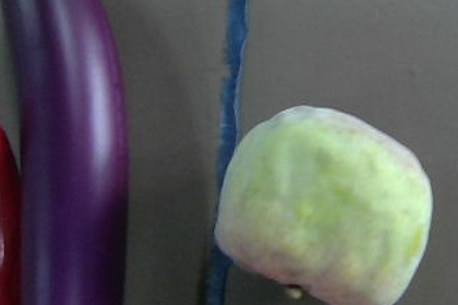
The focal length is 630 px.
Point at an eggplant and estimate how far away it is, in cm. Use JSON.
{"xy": [57, 30], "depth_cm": 25.9}
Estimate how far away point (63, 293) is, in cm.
23.8
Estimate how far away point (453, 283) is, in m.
0.265
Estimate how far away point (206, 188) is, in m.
0.278
